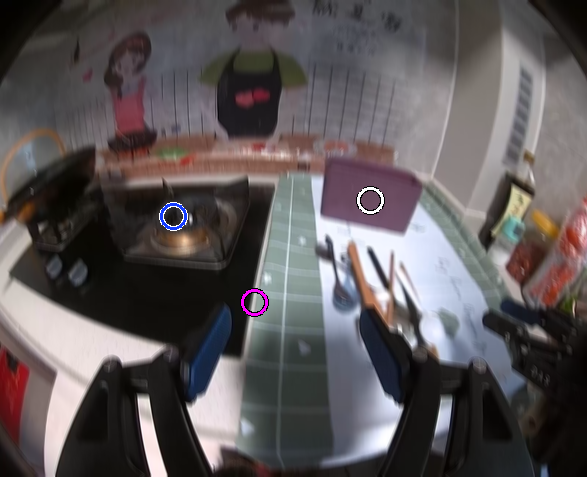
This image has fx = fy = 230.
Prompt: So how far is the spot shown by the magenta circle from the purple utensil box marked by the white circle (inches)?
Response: ~10.6 inches

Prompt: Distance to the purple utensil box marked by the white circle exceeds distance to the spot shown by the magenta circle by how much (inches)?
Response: ~4.4 inches

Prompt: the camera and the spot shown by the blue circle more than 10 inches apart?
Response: yes

